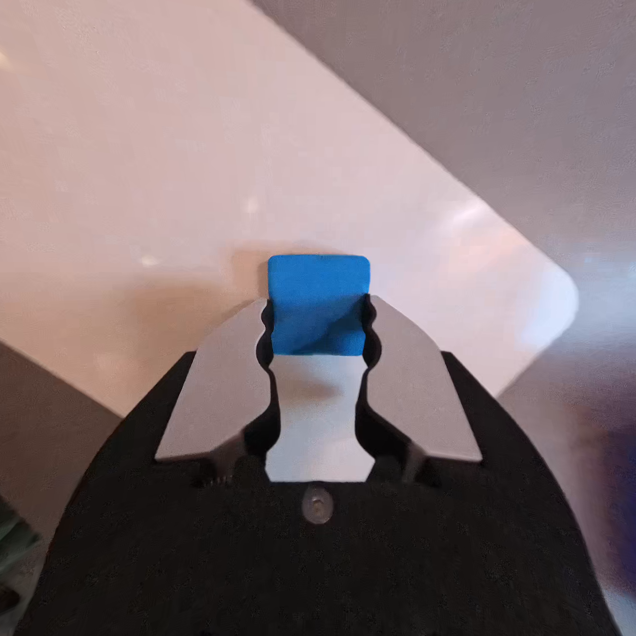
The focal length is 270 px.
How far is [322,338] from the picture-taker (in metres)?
0.134

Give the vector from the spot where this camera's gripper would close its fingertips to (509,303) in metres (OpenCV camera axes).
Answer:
(0.107, 0.000, 0.004)

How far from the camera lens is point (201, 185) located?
14.1cm

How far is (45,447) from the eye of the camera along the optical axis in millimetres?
180

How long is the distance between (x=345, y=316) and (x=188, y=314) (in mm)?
93

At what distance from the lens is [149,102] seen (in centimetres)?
13.3

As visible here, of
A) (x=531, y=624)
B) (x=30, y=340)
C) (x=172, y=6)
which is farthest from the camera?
(x=30, y=340)

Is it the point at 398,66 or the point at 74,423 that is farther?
the point at 74,423

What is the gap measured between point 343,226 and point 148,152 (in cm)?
10.8

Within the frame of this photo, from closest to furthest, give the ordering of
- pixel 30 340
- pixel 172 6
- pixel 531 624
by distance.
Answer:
pixel 531 624 → pixel 172 6 → pixel 30 340

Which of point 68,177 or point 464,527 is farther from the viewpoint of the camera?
point 68,177

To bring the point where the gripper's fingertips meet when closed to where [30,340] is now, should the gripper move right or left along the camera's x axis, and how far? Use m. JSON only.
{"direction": "left", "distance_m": 0.175}

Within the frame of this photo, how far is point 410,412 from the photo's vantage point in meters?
0.071

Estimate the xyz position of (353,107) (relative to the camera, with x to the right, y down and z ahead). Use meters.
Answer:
(0.018, -0.104, 0.131)

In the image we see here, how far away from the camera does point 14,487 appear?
189 millimetres

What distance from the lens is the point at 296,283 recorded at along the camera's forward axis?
128mm

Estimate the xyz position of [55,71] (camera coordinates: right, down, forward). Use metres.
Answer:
(-0.130, -0.122, 0.132)

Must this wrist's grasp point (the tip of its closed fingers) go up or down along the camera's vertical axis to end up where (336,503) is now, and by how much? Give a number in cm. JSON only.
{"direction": "down", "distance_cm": 4.3}

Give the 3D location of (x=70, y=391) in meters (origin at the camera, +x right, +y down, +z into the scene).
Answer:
(-0.158, 0.047, 0.170)

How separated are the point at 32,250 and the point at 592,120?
0.300m

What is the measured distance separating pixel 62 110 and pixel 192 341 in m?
0.133

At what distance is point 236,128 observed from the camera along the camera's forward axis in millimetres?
135

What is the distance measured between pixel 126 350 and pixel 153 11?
6.81 inches

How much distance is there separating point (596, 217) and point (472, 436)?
152mm

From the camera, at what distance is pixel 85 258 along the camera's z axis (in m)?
0.151

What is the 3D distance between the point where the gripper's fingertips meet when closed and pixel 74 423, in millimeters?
180
